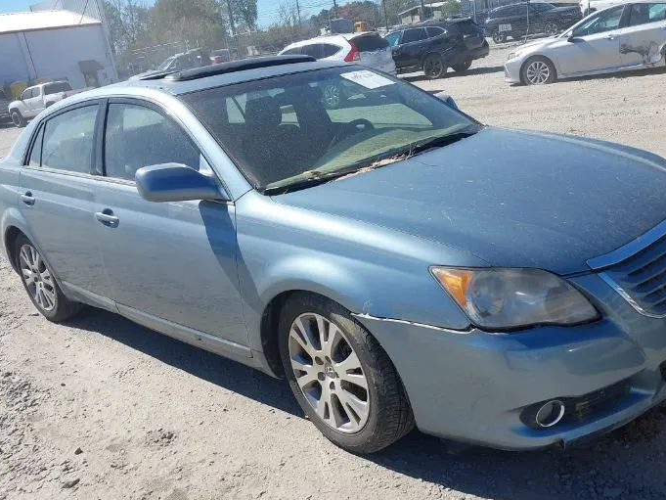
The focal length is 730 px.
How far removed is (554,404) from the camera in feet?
8.66

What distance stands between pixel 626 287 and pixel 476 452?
102 cm

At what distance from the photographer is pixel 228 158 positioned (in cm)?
356

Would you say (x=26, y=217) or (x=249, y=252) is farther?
(x=26, y=217)

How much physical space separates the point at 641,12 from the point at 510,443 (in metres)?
12.9

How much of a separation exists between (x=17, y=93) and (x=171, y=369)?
3853 cm

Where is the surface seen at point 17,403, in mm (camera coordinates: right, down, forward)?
(-1865, 907, 4354)

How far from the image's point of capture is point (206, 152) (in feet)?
11.9

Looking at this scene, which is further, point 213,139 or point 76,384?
point 76,384

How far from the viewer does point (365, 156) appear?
3761 millimetres

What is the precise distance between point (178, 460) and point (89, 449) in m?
0.54

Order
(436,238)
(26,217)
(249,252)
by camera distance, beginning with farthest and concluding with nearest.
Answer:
1. (26,217)
2. (249,252)
3. (436,238)

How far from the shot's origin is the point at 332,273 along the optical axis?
2.96 metres

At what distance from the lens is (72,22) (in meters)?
49.5

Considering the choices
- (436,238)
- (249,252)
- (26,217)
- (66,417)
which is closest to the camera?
(436,238)

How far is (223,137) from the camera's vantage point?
367 cm

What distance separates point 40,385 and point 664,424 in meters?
3.55

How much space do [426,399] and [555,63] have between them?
13159mm

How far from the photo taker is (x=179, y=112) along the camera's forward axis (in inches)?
151

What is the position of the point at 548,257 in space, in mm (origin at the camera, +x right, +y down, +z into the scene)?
(783, 29, 2659)

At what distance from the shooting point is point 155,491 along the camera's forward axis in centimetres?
329

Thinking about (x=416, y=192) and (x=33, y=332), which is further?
(x=33, y=332)

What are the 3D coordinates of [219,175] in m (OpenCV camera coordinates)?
(-0.54, -0.36, 3.53)
